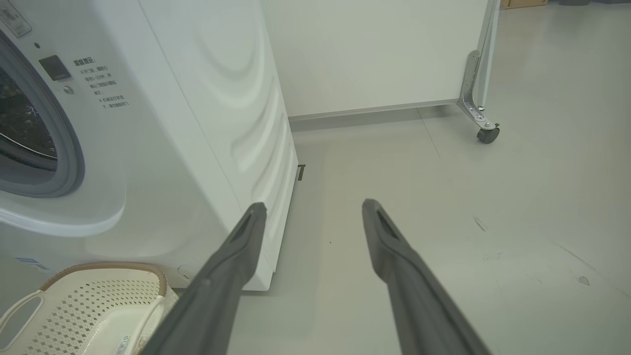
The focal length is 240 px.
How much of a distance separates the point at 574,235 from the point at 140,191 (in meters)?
0.825

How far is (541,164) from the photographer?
0.666 metres

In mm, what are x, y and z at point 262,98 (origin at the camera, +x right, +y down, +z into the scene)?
(-112, -159, 499)

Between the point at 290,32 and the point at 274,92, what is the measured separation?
264mm

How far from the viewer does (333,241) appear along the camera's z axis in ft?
1.930

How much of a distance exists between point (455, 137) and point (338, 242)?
558 mm

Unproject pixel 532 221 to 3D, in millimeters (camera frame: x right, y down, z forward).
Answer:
(503, 107, 545)

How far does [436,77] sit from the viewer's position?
795 mm

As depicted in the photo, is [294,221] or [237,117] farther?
[294,221]

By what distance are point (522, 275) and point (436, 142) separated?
0.465 m

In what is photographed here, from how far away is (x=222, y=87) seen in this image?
347mm

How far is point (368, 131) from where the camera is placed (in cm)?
91.7

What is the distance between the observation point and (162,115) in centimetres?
23.7

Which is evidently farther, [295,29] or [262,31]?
[295,29]

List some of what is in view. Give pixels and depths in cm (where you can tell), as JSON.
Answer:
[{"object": "white panel", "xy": [370, 49], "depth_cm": 74.4}, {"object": "white handle", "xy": [19, 305]}, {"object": "castor", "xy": [487, 133], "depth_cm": 73.9}]

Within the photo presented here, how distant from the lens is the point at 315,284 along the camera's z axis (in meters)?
0.515

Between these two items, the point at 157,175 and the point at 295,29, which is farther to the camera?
the point at 295,29

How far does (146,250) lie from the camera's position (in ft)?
1.351
